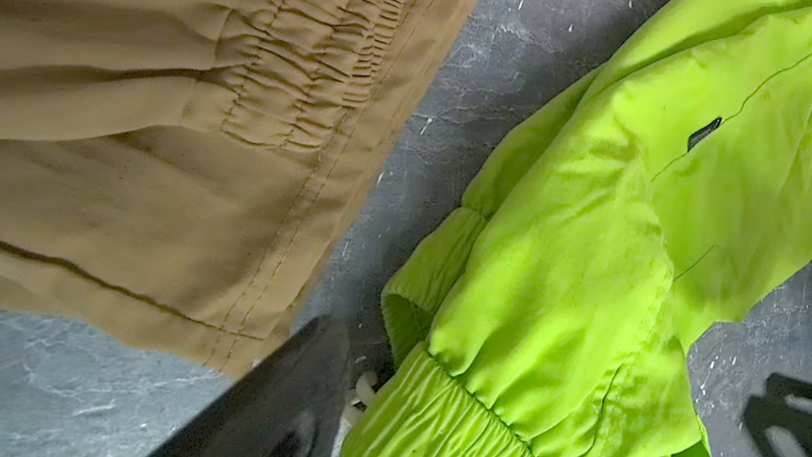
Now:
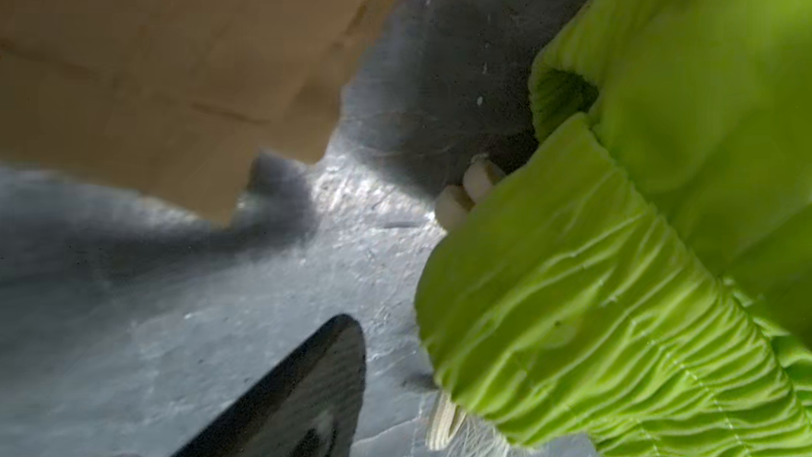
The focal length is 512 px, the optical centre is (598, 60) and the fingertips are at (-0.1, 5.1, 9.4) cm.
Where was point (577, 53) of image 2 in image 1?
[405, 286]
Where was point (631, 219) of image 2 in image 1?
[445, 389]
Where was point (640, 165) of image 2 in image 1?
[448, 363]
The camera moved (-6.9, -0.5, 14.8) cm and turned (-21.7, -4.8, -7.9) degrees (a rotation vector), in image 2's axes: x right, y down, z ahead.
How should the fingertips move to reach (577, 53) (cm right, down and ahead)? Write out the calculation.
In image 1: (405, 286)
Lens distortion: small
With the camera's turn undone = (405, 286) rotated by (21.7, 4.8, 7.9) degrees = (452, 54)
Shift in x = 452 - 577 = -125 px
Pixels from centre = 452 - 598 = -146 px
Depth = (focal length × move right - pixels from centre × move ahead) / shift = (512 × (-6.9) - (-146) × 14.8) / (-125) = (-3532.8 - (-2160.8)) / (-125) = -1372 / (-125) = 11.0 cm
Right of the camera = (x - centre x) × depth / focal length = (577 - 598) × 11.0 / 512 = -0.5 cm
Down from the camera = (y - centre y) × depth / focal length = (53 - 60) × 11.0 / 512 = -0.2 cm
From the fingertips = (right, down, depth) - fingertips = (-0.5, -0.2, 11.0) - (-0.1, 5.1, 9.4) = (-0.4, -5.3, 1.6) cm
Is that point where the fingertips would close? no
